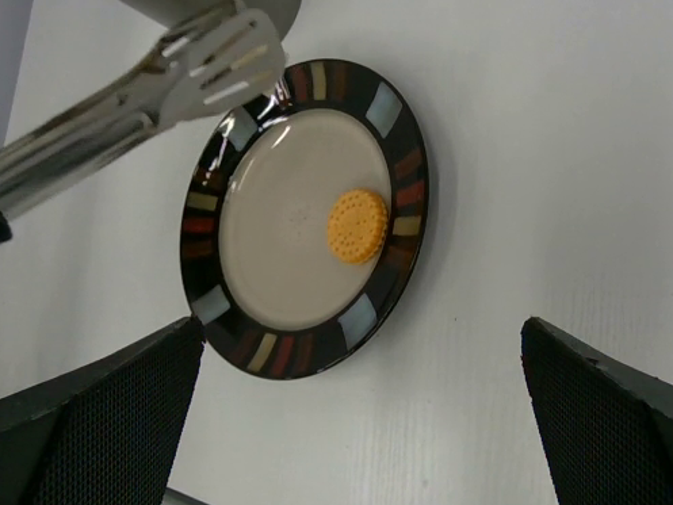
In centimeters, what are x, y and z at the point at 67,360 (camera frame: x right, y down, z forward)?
(-28.1, 11.3, 56.9)

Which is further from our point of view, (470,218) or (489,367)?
(470,218)

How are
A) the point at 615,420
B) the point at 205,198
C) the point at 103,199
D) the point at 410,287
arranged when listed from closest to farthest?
the point at 615,420 < the point at 410,287 < the point at 205,198 < the point at 103,199

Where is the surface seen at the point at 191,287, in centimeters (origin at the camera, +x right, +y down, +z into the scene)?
(-11.1, 2.7, 41.5)

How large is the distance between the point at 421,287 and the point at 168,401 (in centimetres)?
21.6

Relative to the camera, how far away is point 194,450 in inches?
16.63

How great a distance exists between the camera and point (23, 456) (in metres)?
0.075

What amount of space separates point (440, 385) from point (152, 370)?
217mm

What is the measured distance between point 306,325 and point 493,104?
7.24 inches

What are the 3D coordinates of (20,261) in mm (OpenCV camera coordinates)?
(-387, 12, 672)

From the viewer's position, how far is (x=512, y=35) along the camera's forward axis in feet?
1.024

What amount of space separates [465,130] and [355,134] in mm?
77

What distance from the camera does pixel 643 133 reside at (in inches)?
10.14

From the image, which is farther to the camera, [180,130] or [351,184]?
[180,130]

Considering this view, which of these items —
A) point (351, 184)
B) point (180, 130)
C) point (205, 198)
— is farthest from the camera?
point (180, 130)

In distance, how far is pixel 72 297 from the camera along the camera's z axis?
58.0 cm

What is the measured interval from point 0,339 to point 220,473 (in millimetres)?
423

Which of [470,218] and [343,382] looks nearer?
[470,218]

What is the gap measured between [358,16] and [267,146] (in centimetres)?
11.8

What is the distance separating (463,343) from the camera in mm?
299

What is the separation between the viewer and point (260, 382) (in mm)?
391

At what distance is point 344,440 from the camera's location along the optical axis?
338 mm

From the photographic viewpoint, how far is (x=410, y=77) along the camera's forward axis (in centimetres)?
35.3
